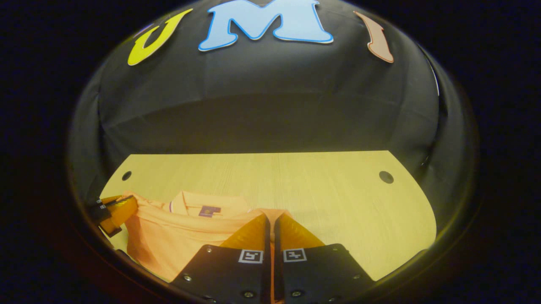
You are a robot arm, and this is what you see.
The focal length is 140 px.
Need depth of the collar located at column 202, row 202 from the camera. About 221 mm from the camera.
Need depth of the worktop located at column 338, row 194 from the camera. About 246 mm from the camera.
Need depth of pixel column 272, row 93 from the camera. About 293 mm from the camera.
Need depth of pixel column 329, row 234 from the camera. About 176 mm from the camera.
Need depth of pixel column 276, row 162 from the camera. About 337 mm from the camera.
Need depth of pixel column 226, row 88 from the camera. About 279 mm from the camera.
